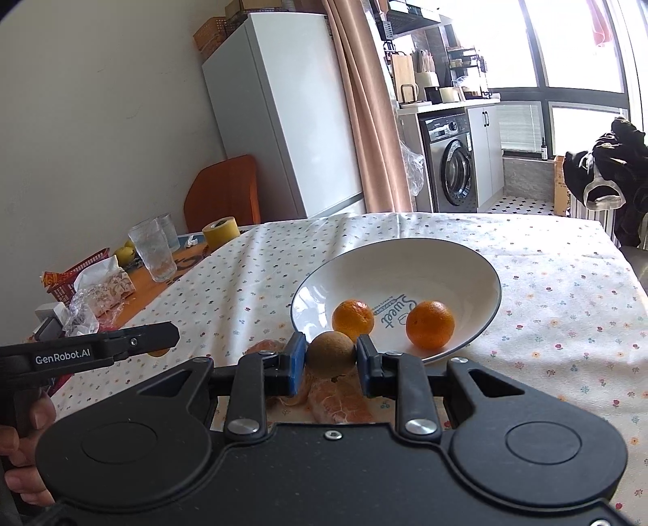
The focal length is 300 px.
Judging from the image, how far is the kiwi near (331, 353) from the white bowl near (478, 265)?
Answer: 23.0 centimeters
Pick the nearer of the kiwi near (331, 353) and the white bowl near (478, 265).
Answer: the kiwi
the depth at the point at (400, 25)?
Answer: 159.3 centimeters
What's the distance from my viewpoint to the point at (116, 230)?
Answer: 109.9 centimeters
Please estimate how far the point at (400, 25) lies from the point at (467, 319).
Answer: 224.6 centimeters
